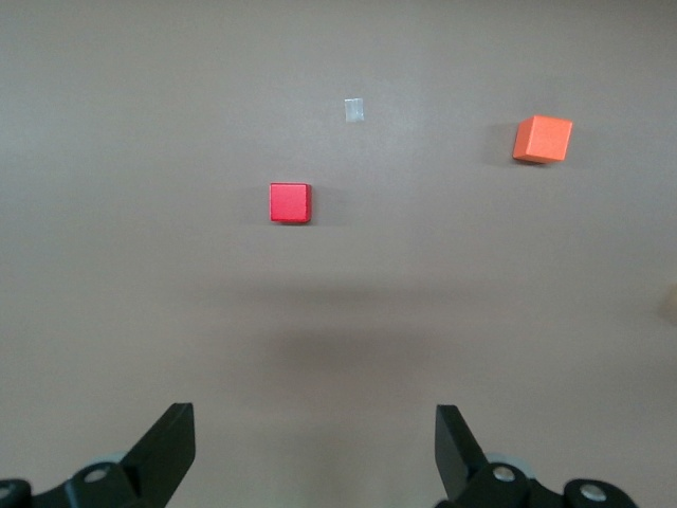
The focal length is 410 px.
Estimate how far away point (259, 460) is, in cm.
65.3
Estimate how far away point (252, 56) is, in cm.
54.4
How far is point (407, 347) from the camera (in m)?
0.612
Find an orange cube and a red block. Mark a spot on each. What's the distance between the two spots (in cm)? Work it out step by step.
Orange cube: at (542, 142), depth ≈ 51.8 cm
Red block: at (290, 198), depth ≈ 53.0 cm
Difference across the image ≈ 32.9 cm
Depth difference = 53.0 − 51.8 = 1.2 cm
Straight-line distance = √(difference across the image² + depth difference²) = √(32.9² + 1.2²) = 32.9 cm
